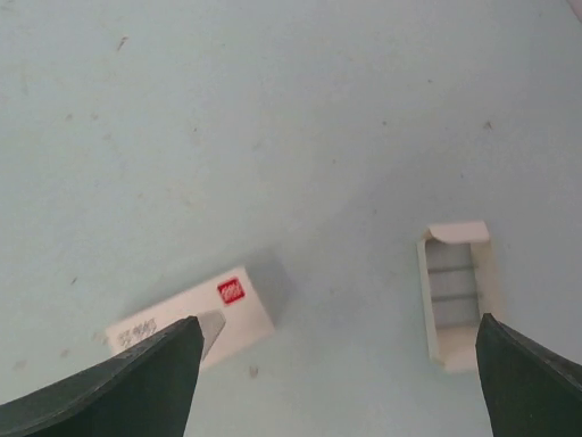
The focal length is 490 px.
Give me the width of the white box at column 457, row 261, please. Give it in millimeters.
approx. 36 mm
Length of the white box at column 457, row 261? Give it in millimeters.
approx. 64 mm
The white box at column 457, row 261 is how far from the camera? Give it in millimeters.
approx. 228 mm
